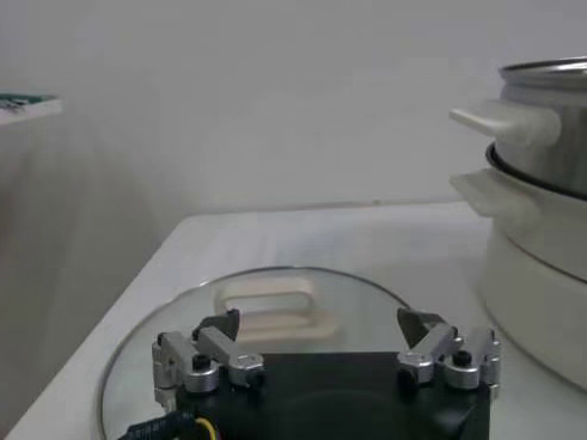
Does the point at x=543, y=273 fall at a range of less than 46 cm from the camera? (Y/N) Y
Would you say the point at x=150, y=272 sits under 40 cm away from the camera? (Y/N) N
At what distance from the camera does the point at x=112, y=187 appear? 67.6 cm
